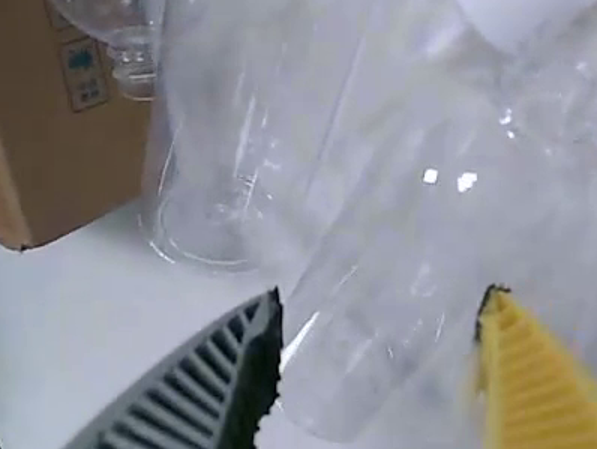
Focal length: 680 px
From where the camera stands, is point column 513, row 77 or point column 305, row 2 closer? Reply in plain English.
In this photo, of point column 513, row 77 and point column 305, row 2, the one closer to the camera is point column 513, row 77.

Depth check: which is nearer the camera, point column 126, row 355 or point column 258, row 20? Reply in plain English.
Between point column 126, row 355 and point column 258, row 20, the lens is nearest to point column 258, row 20.

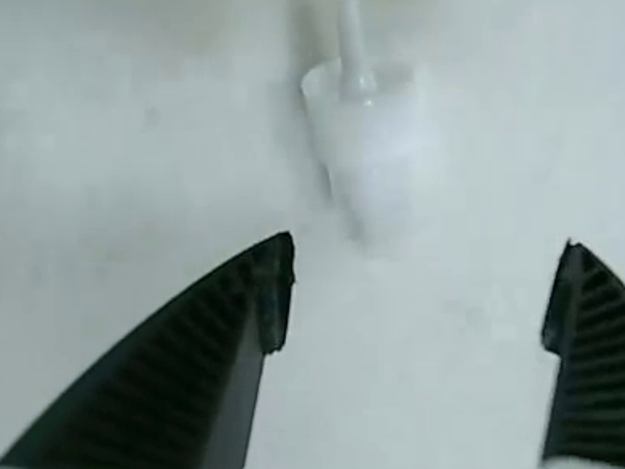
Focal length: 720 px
From where the camera stands, is point column 127, row 355 or point column 328, row 193 closer? Reply in plain English.
In this photo, of point column 127, row 355 and point column 328, row 193, the one closer to the camera is point column 127, row 355.

Depth check: which is nearer the camera, point column 484, row 368 or point column 555, row 132? Reply in plain English.
Between point column 484, row 368 and point column 555, row 132, the lens is nearest to point column 555, row 132.

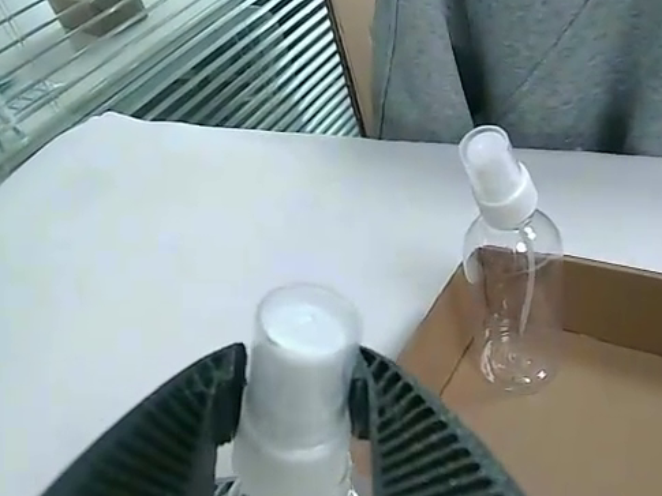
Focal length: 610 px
From where the camera stands, is point column 447, row 181 or point column 508, row 466 closer? Reply in plain English.
In this photo, of point column 447, row 181 and point column 508, row 466, the one closer to the camera is point column 508, row 466.

Depth check: which is nearer the camera, point column 548, row 63 or point column 234, row 232? Reply in plain English.
Between point column 548, row 63 and point column 234, row 232, the lens is nearest to point column 548, row 63.

